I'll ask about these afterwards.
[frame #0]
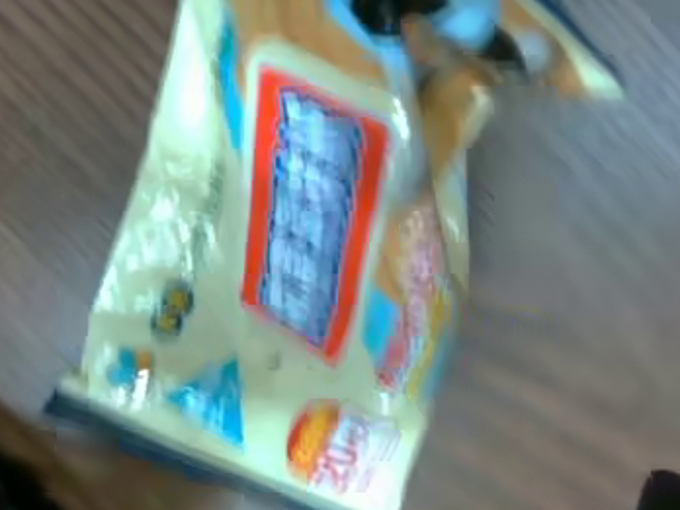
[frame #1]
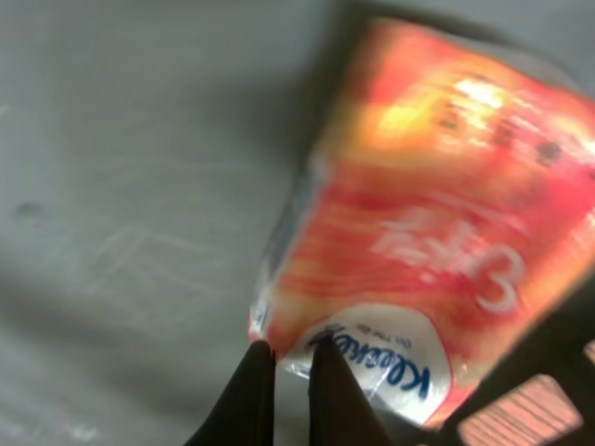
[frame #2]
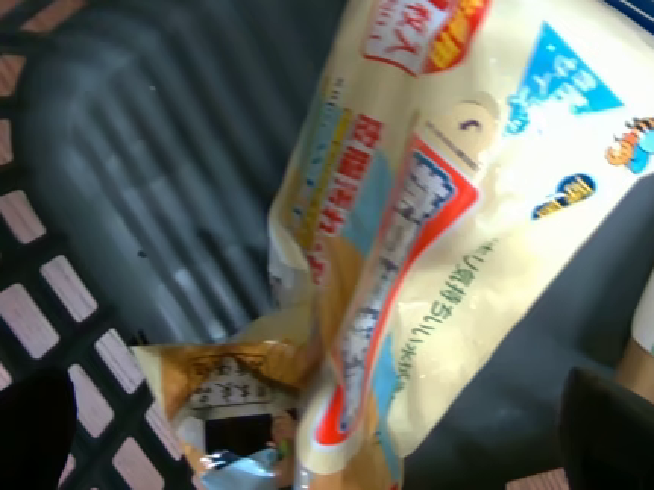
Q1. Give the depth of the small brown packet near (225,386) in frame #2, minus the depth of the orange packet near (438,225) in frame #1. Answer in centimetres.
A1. 4.3

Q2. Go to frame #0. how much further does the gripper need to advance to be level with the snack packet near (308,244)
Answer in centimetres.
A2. 10.3

